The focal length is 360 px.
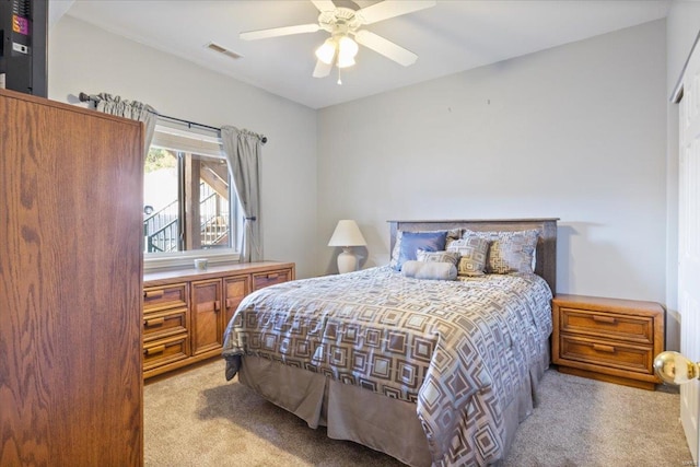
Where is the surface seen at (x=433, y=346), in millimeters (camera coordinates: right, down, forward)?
(360, 485, 1554)

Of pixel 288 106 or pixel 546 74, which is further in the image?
pixel 288 106

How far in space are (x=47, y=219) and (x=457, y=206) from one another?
11.3ft

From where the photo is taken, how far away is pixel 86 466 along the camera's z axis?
1076 mm

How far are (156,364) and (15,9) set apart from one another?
2.40m

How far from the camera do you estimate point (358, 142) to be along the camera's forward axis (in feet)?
14.9

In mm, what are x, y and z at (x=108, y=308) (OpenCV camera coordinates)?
(-750, 235, 1123)

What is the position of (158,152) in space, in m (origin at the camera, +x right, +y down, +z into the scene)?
(-1.79, -0.75, 3.36)

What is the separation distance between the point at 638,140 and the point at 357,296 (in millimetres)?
2647

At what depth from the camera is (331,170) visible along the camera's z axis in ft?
15.7

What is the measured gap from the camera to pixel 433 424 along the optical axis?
55.5 inches

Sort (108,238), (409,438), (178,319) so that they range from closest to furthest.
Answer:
(108,238), (409,438), (178,319)

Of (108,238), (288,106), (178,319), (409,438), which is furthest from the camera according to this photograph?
(288,106)

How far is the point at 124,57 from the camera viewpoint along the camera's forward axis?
9.83 ft

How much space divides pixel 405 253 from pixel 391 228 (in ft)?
2.96

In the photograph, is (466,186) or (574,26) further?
(466,186)

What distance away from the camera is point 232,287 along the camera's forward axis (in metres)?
3.28

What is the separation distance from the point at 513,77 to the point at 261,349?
10.8ft

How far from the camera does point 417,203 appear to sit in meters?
4.09

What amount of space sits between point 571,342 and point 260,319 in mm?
2334

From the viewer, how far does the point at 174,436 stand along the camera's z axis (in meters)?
2.01

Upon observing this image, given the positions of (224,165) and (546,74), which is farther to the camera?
(224,165)

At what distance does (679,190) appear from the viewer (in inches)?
88.5
